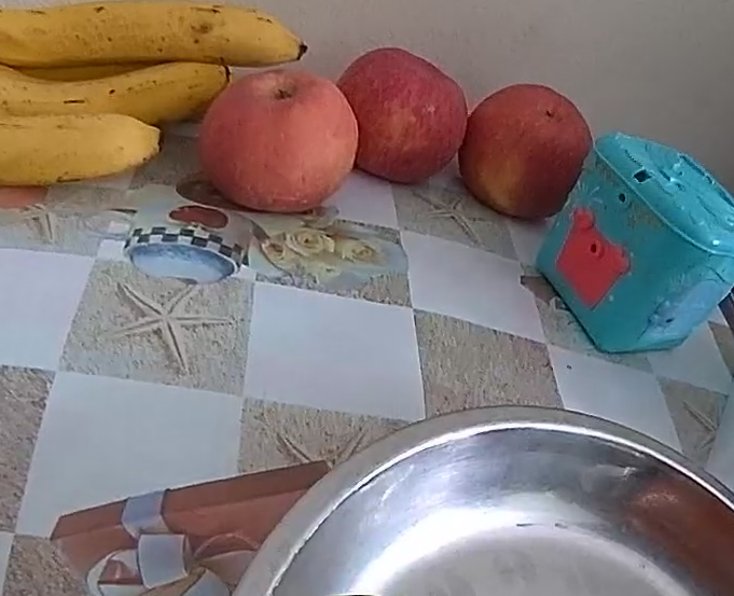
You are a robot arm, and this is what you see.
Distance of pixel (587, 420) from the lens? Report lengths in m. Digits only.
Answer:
0.221
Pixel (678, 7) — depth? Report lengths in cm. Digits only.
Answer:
39.2
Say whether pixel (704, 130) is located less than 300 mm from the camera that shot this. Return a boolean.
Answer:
false
